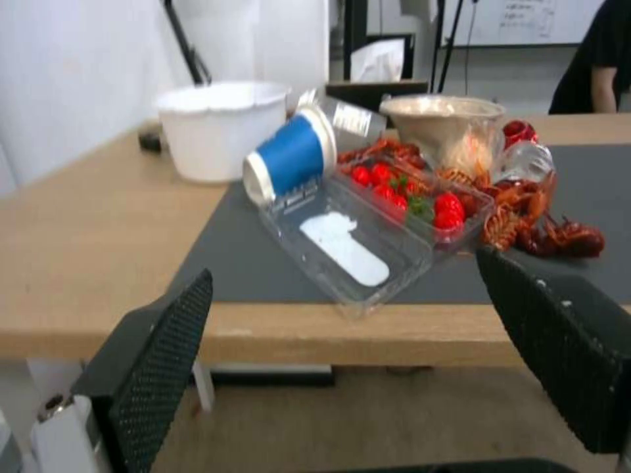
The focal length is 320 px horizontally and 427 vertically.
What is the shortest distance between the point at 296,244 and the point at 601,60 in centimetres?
196.3

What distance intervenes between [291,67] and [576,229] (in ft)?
2.01

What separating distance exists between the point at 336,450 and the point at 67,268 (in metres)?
0.84

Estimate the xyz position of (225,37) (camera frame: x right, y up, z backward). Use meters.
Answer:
(-0.216, 0.364, -0.745)

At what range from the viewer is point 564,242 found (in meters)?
0.29

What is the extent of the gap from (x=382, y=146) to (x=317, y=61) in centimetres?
34.2

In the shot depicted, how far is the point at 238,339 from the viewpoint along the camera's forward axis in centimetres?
24.0

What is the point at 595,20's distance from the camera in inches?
63.11

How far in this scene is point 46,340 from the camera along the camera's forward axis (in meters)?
0.25

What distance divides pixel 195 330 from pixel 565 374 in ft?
0.34

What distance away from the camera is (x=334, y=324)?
0.25 meters

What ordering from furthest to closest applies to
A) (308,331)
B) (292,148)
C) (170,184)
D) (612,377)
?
(170,184), (292,148), (308,331), (612,377)

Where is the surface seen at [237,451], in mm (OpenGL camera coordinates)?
(-241, -472, -960)

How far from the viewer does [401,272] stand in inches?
11.11

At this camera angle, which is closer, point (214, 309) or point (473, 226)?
point (214, 309)

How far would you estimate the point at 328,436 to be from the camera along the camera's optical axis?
993 millimetres

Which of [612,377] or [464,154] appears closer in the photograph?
[612,377]

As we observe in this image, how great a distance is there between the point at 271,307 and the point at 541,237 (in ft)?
0.87

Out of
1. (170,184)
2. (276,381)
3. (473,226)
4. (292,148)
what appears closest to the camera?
(473,226)

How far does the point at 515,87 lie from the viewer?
268.4cm

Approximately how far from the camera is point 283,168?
1.295ft

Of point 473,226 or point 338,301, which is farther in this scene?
point 473,226

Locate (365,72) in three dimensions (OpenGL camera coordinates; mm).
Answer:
(107, 287, -711)
